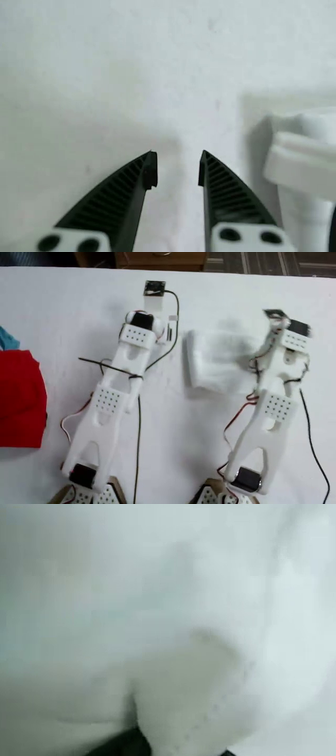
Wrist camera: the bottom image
**Would you say the white shirt at [47, 584] sits under 0.05 m away from the camera?**
no

**How far from the camera would you say the spot at pixel [141, 520] is?**
0.111 m

**From the camera, how far is the spot at pixel [182, 716]?**
0.121 m

**the depth at the spot at pixel [129, 654]?**
0.121 m

**camera to the spot at pixel [56, 708] distance pls**
0.124 m

**Estimate the camera's range to the spot at pixel [148, 686].**
0.123 m

**What's the z-distance of the spot at pixel [109, 530] from the camera?**
0.112 m

